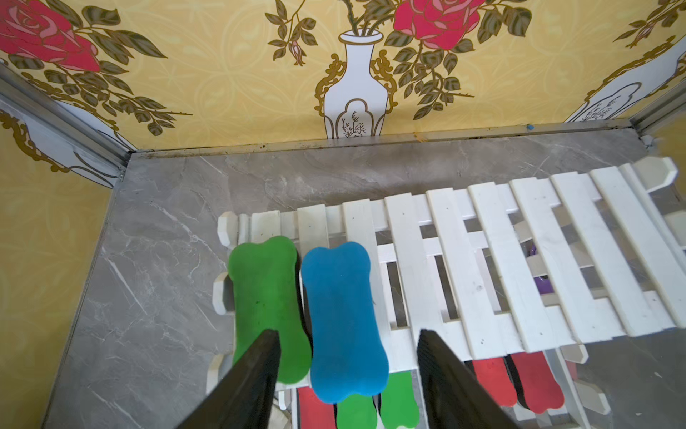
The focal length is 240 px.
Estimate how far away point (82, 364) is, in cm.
38.2
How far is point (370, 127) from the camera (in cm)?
53.2
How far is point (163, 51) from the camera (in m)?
0.353
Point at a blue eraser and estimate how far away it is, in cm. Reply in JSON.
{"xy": [348, 370], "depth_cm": 11.7}
